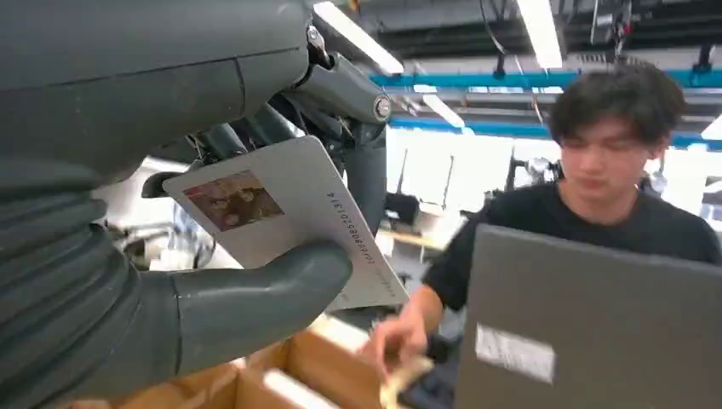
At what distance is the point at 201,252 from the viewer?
76.3 cm

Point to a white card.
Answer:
(293, 223)

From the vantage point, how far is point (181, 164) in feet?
2.374
